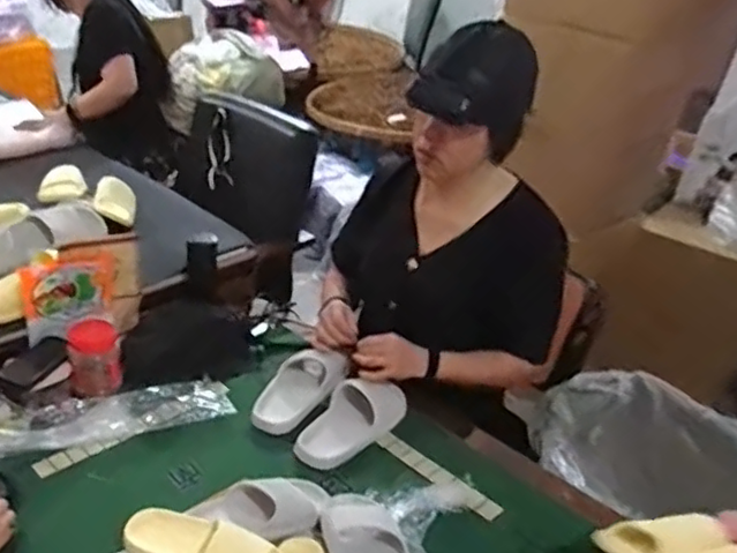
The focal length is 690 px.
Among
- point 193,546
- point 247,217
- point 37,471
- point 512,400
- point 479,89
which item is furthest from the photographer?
point 247,217

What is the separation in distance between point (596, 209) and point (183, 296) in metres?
1.152

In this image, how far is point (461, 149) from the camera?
1186 mm

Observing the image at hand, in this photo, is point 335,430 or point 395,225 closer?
point 335,430

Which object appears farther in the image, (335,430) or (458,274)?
(458,274)

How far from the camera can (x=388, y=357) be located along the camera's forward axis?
1204 mm

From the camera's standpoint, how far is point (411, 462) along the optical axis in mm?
1124

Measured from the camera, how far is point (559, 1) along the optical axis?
1918 millimetres

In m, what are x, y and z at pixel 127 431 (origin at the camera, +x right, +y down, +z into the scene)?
(-0.397, 0.253, 1.078)

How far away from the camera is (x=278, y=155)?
1.832m

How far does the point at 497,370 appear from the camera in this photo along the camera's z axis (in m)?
1.286

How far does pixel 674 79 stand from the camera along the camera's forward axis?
1951 millimetres

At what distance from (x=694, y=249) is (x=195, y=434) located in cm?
140.1

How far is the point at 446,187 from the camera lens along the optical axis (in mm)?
1315

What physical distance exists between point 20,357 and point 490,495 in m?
0.822

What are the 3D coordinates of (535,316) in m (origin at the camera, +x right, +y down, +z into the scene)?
(0.264, 0.075, 1.239)

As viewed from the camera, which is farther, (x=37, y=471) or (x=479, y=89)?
(x=479, y=89)

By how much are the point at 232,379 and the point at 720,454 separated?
80.6cm

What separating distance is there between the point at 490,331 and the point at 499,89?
38.0cm

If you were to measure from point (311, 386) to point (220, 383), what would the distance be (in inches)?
6.43

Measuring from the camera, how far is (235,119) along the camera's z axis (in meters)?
1.885

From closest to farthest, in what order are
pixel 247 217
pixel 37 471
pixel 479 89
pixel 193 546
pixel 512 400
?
1. pixel 193 546
2. pixel 37 471
3. pixel 479 89
4. pixel 512 400
5. pixel 247 217

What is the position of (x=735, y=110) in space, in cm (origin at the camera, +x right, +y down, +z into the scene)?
(92.7, -41.0, 219.0)
